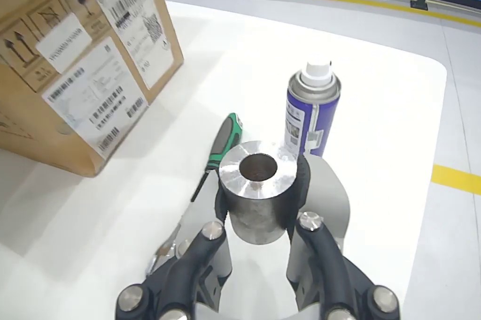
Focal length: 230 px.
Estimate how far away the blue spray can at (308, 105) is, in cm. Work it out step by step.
Actual span ≈ 4.1 cm
Endpoints: (286, 103), (335, 109)
Span in the image = √((335 - 286)² + (109 - 103)²) = 49 px
Depth = focal length × actual span / span in the image = 230 × 4.1 / 49 = 19.2 cm
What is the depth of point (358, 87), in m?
0.31
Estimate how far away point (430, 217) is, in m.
0.78
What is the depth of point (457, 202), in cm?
79.9
